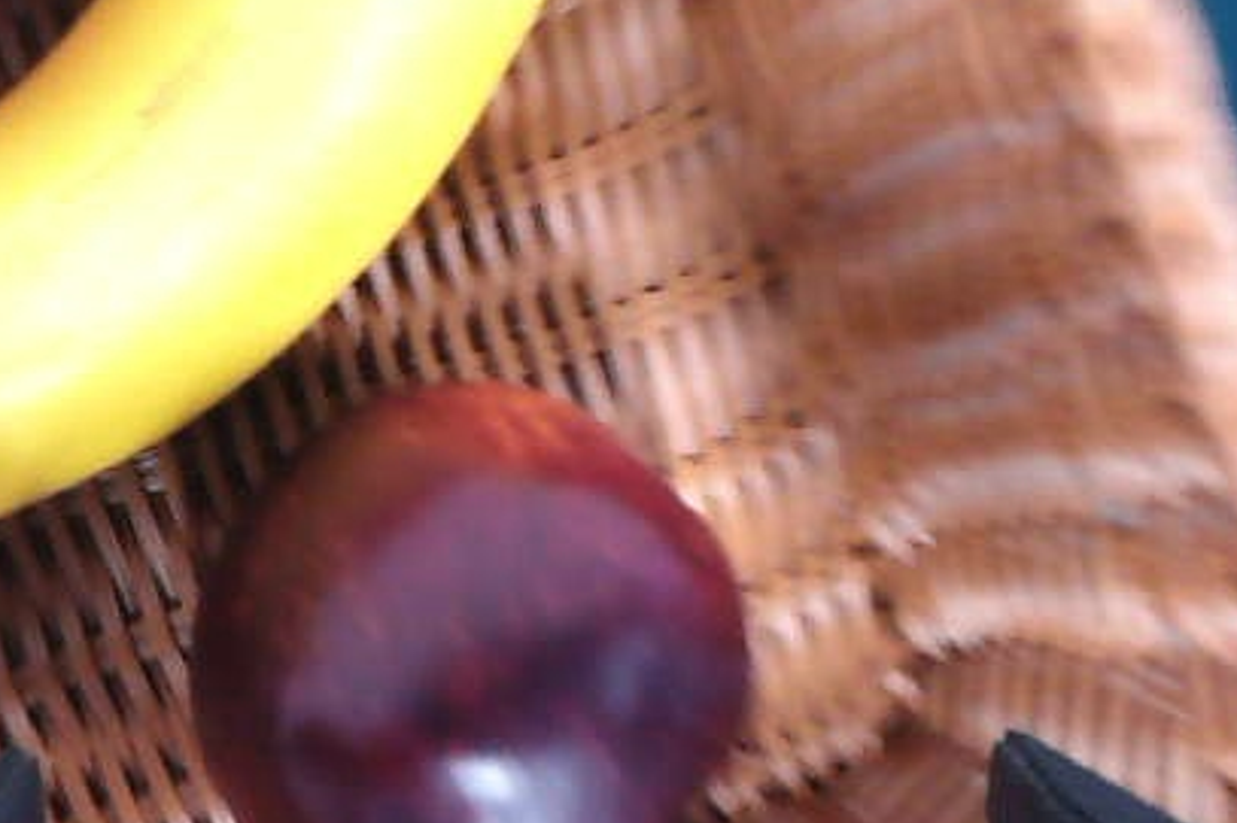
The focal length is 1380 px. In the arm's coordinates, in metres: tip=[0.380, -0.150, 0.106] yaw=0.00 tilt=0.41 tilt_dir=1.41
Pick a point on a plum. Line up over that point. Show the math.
Plum: pixel (478, 675)
Where the gripper would land: (525, 763)
Gap right in the image ≈ -0.005 m
Gap up in the image ≈ 0.009 m
Image right, in the arm's axes = (cos(yaw), sin(yaw)) = (cos(0.00), sin(0.00)) = (1.000, 0.000)
Image up, in the arm's axes = (-sin(yaw), cos(yaw)) = (0.000, 1.000)
Move = gap right × image right + gap up × image up = -0.005 × (1.000, 0.000) + 0.009 × (0.000, 1.000) = (-0.005, 0.009) m
Target = tip + move = (0.380, -0.150) + (-0.005, 0.009) = (0.375, -0.141) m
Distance to move = √((-0.005)² + 0.009²) = 0.010 m
Lined up already (within 0.02 m)? 0.010 < 0.02, so yes
